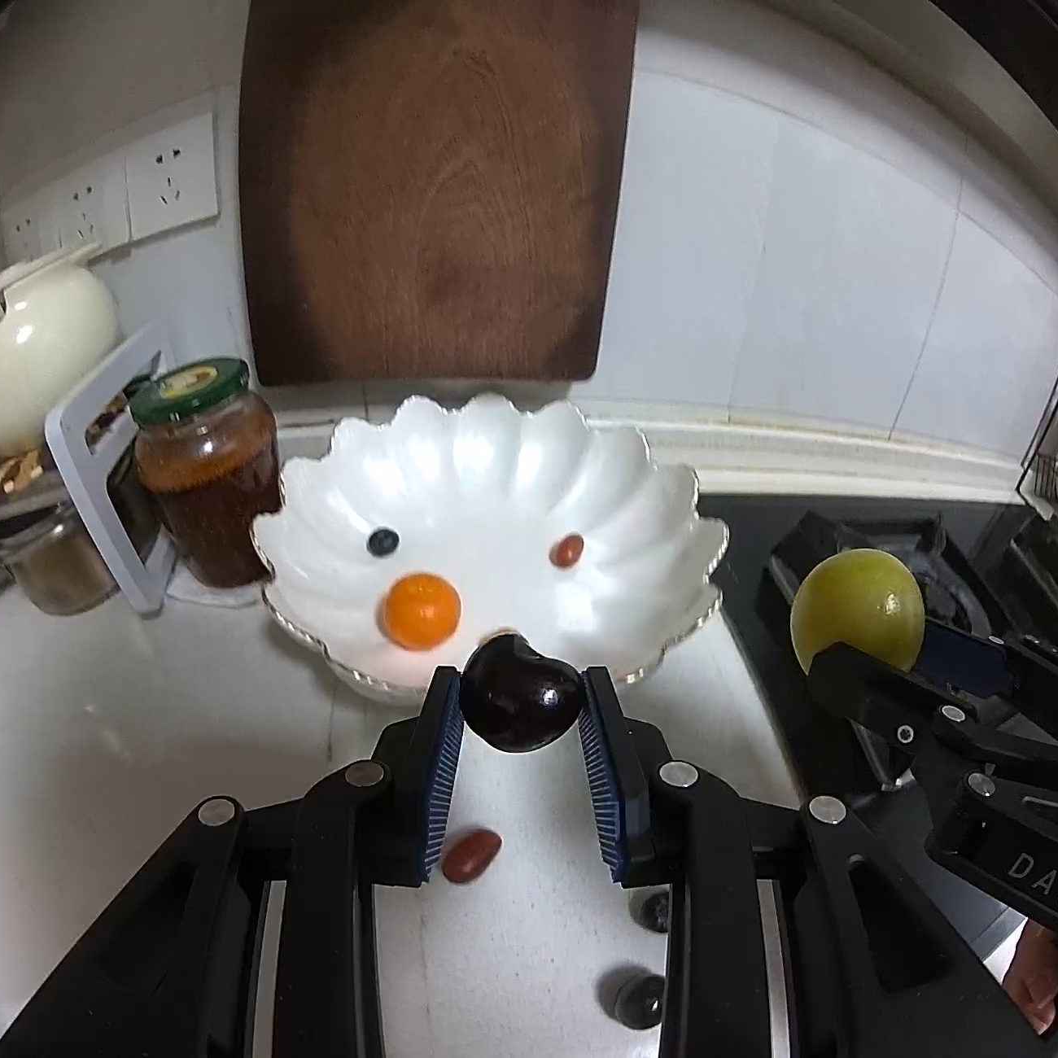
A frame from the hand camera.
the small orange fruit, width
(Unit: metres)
0.046 m

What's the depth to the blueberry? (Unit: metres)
0.336 m

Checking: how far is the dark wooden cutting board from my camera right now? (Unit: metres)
0.266 m

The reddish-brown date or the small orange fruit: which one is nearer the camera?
the small orange fruit

